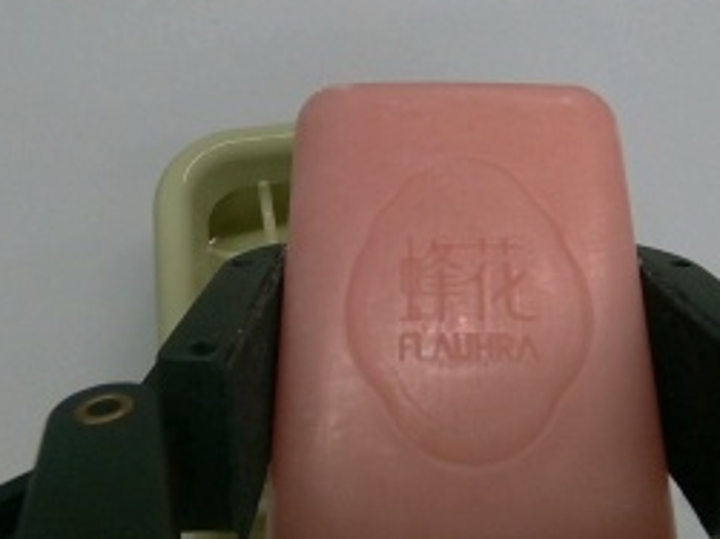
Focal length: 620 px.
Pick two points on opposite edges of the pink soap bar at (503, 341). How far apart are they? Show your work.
Physical size ~ 4.4 cm
Edges: (282, 341), (643, 341)
Apparent size = 643 - 282 = 361 px
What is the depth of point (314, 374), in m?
0.072
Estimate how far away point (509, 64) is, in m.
0.210
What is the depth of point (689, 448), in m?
0.073
